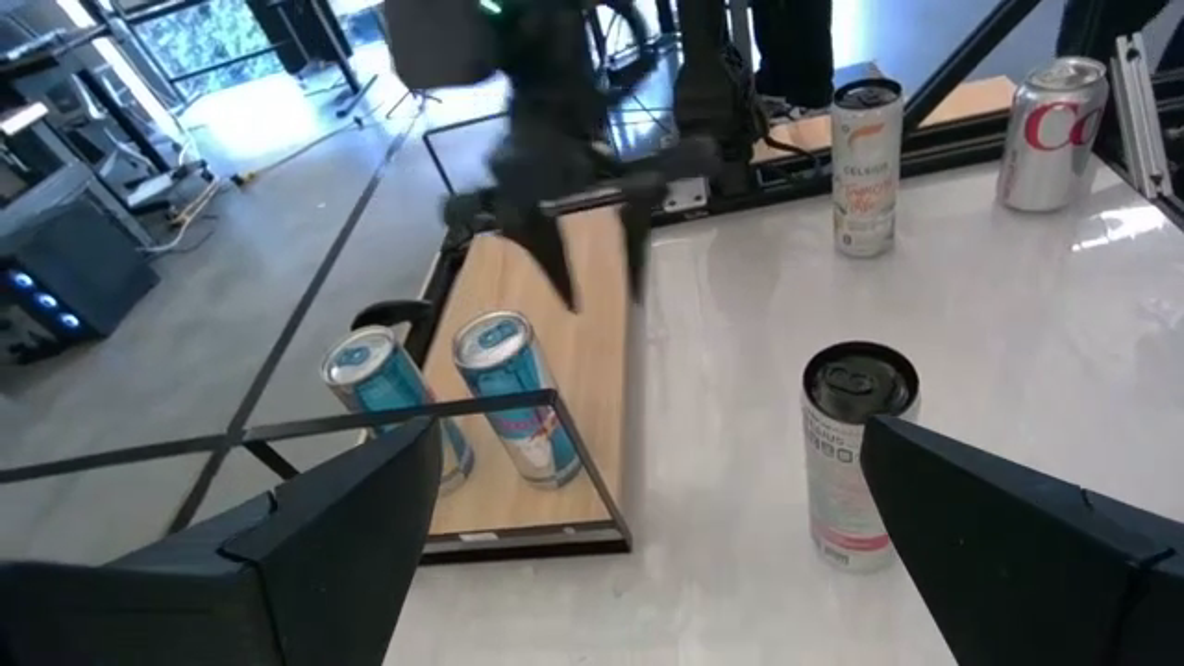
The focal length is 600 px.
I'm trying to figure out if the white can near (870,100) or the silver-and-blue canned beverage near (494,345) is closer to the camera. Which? the silver-and-blue canned beverage
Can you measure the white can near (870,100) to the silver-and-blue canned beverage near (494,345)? roughly 15.1in
